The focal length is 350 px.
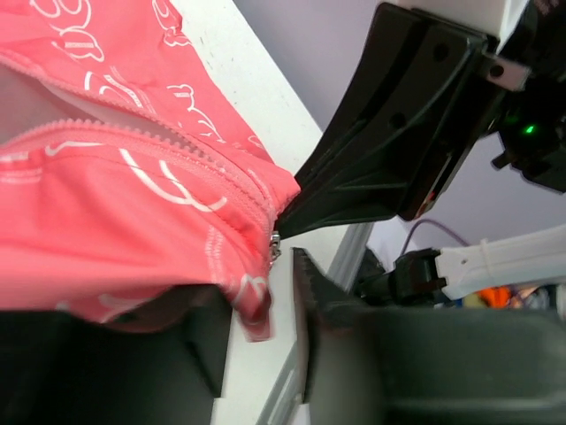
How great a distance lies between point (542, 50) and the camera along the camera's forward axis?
187 mm

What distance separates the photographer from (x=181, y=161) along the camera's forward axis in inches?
5.01

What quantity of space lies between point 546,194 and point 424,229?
0.24m

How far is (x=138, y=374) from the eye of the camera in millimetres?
54

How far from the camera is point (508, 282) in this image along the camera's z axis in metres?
0.44

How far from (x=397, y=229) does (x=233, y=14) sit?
56.8 centimetres

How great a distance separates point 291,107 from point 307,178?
520 millimetres

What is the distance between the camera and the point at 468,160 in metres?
0.70

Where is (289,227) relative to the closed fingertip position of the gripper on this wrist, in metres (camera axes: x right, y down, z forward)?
(0.012, -0.011, 0.026)

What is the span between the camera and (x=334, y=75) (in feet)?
2.34

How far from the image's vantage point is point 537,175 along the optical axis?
9.52 inches

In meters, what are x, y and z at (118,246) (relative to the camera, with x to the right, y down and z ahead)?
(-0.049, 0.009, 0.106)

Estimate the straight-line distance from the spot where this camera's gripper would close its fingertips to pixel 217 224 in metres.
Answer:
0.03

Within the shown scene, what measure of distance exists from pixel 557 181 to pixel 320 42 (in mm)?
557

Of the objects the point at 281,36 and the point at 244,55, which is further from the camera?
the point at 281,36

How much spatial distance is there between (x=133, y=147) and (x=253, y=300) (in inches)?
2.72

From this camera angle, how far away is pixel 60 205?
0.11 metres

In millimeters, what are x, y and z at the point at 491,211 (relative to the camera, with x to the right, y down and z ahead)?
(456, -10, 730)

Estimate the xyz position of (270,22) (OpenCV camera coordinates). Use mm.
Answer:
(-12, -393, 701)

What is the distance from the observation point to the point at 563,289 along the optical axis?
26.47 inches

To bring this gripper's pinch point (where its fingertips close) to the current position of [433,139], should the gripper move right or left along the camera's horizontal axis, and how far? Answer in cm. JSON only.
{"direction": "right", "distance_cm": 8.5}

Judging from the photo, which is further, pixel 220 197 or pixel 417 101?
pixel 417 101

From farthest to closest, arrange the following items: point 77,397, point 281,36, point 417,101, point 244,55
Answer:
point 281,36
point 244,55
point 417,101
point 77,397

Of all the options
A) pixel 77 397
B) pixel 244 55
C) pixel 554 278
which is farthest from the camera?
pixel 244 55

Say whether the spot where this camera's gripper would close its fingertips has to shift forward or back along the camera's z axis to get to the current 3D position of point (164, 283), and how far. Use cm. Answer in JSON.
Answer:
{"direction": "back", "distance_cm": 4.7}

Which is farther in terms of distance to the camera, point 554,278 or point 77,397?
point 554,278

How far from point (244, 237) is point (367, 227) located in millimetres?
582
